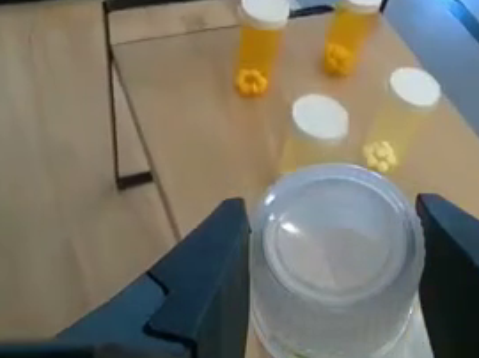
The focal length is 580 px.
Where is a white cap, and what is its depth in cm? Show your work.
Pixel: (265, 9)
Edge pixels: (240, 9), (290, 9)
Size in pixels = 290 − 240 = 50 px
Physical size ≈ 2.7 cm
Depth = focal length × physical size ÷ size in pixels = 580 × 2.7 ÷ 50 = 31.3 cm
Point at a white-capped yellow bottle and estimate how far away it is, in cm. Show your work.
Pixel: (412, 98)
Edge pixels: (377, 112), (418, 128)
Size in pixels = √((418 − 377)² + (128 − 112)²) = 44 px
Physical size ≈ 2.3 cm
Depth = focal length × physical size ÷ size in pixels = 580 × 2.3 ÷ 44 = 30.3 cm
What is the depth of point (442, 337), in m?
0.09
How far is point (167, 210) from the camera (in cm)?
29.1
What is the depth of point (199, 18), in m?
0.39
